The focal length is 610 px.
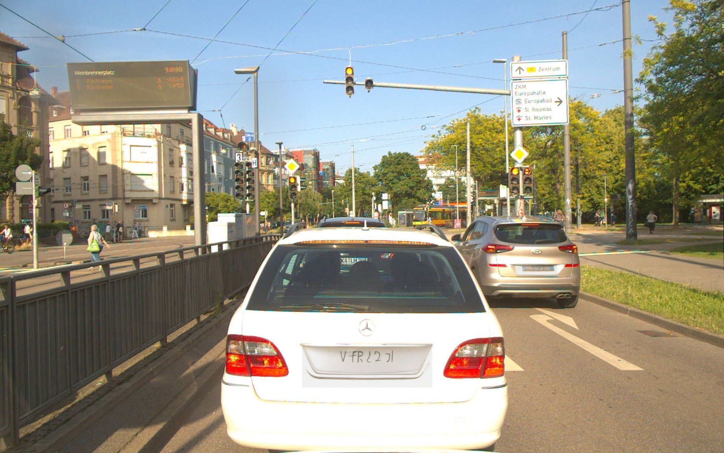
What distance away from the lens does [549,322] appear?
9.55 m

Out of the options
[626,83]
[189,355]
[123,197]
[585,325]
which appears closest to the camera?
[189,355]

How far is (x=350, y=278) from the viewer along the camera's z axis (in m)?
3.45

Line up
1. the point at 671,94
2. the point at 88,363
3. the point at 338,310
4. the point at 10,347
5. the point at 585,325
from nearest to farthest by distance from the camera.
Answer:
the point at 338,310, the point at 10,347, the point at 88,363, the point at 585,325, the point at 671,94

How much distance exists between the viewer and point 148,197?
74031mm

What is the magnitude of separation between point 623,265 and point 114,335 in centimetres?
1554

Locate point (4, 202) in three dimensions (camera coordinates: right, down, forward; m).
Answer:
(-24.99, -1.35, 41.87)

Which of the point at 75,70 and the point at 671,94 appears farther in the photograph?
the point at 671,94

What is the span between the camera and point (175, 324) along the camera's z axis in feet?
22.0

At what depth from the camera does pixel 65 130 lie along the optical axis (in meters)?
77.6

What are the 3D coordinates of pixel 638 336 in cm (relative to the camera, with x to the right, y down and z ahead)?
(372, 149, 837)

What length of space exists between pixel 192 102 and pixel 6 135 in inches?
1562

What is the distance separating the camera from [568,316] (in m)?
10.1

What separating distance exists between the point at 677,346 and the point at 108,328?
671 centimetres

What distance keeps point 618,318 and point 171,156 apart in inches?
2978

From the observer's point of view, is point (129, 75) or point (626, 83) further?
point (626, 83)

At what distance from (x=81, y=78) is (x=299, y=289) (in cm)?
626

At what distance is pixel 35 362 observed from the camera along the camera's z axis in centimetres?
377

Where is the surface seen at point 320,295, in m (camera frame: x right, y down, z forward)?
(-0.26, 0.38, 3.37)

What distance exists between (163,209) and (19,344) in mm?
75845

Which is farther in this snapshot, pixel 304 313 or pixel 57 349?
pixel 57 349

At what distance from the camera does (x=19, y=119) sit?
5314 cm

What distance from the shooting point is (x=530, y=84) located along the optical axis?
1899 centimetres
